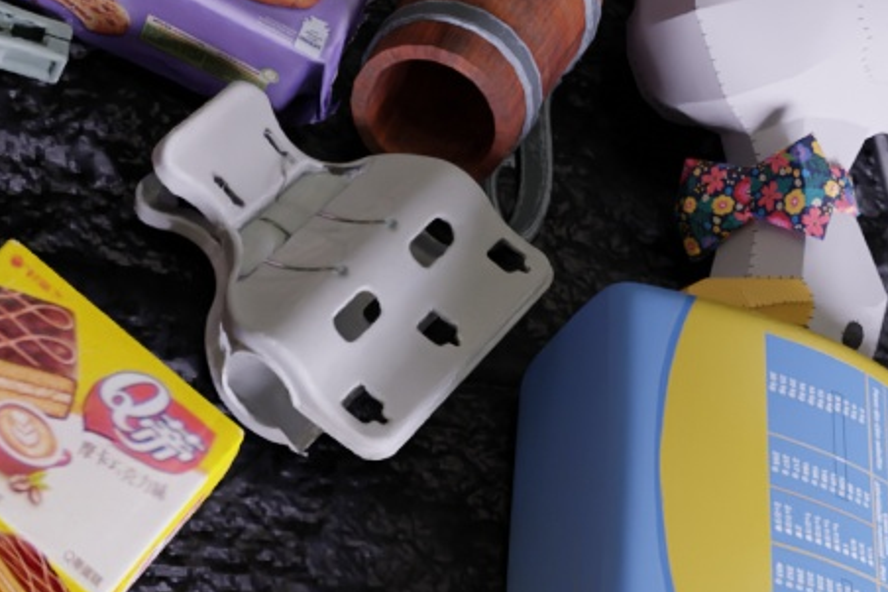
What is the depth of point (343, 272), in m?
0.641
